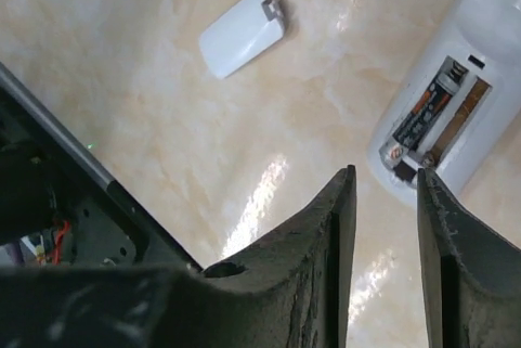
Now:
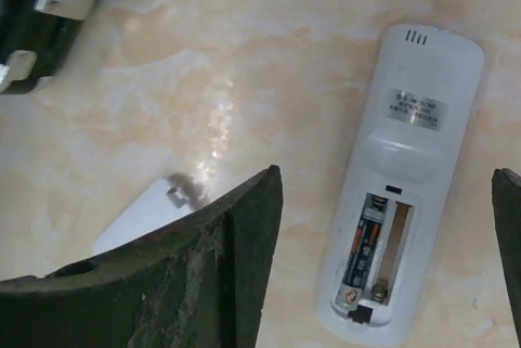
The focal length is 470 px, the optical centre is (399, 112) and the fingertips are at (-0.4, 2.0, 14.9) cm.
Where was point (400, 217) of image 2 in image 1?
[475, 94]
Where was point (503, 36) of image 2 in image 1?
out of view
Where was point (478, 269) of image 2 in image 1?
out of view
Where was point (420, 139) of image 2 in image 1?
out of view
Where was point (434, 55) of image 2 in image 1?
out of view
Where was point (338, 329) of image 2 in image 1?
[382, 178]
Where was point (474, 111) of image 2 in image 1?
out of view
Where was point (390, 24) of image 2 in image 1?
out of view
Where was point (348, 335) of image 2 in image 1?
[389, 187]
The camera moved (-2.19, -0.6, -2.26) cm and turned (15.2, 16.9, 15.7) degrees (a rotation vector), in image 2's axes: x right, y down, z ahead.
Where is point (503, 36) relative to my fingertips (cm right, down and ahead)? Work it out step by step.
Match in image 1: out of view, so can't triangulate
Depth ≈ 21.1 cm
Right of the camera = (x − centre x) × depth ÷ focal length = (503 − 399) × 21.1 ÷ 470 = 4.7 cm
Down from the camera = (y − centre y) × depth ÷ focal length = (36 − 112) × 21.1 ÷ 470 = -3.4 cm
From the fingertips = (right, down, depth) − fingertips = (4.7, -3.4, 21.1) − (-0.4, 2.0, 14.9) = (5.1, -5.4, 6.2) cm
Between the fingers? no
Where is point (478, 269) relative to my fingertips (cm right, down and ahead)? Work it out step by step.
Match in image 1: out of view, so can't triangulate
Depth ≈ 21.6 cm
Right of the camera = (x − centre x) × depth ÷ focal length = (478 − 399) × 21.6 ÷ 470 = 3.6 cm
Down from the camera = (y − centre y) × depth ÷ focal length = (269 − 112) × 21.6 ÷ 470 = 7.2 cm
From the fingertips = (right, down, depth) − fingertips = (3.6, 7.2, 21.6) − (-0.4, 2.0, 14.9) = (4.0, 5.2, 6.7) cm
Between the fingers? no
